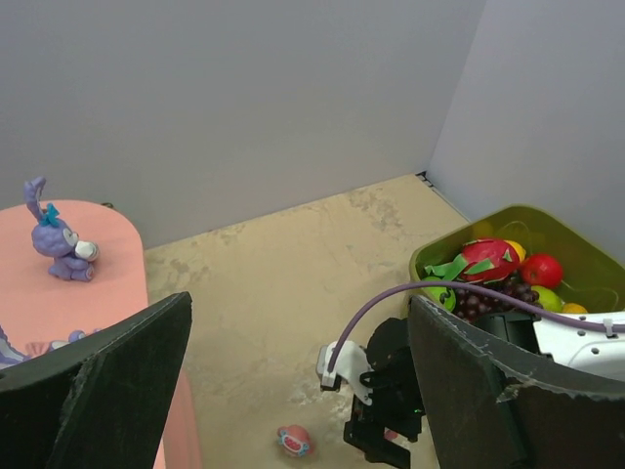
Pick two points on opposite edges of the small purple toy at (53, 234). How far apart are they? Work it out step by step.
Real size ≈ 8.4 cm
Endpoints: (24, 197), (89, 280)
Apparent size = √((89 - 24)² + (280 - 197)²) = 105 px
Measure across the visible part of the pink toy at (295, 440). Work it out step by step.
Real size ≈ 4.3 cm
Endpoints: (280, 444), (309, 438)
Apparent size = √((309 - 280)² + (444 - 438)²) = 30 px
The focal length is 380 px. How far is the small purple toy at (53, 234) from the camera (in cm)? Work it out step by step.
Depth = focal length · real size / apparent size = 380 · 8.4 / 105 = 30.4 cm
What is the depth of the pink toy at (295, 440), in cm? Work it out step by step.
Depth = focal length · real size / apparent size = 380 · 4.3 / 30 = 54.5 cm
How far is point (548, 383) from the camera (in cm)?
6.5
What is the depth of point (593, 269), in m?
0.732
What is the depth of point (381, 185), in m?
1.075
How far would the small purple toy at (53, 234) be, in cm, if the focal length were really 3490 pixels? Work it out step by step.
Depth = focal length · real size / apparent size = 3490 · 8.4 / 105 = 279.2 cm
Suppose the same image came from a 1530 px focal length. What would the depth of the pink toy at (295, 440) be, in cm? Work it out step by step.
Depth = focal length · real size / apparent size = 1530 · 4.3 / 30 = 219.3 cm
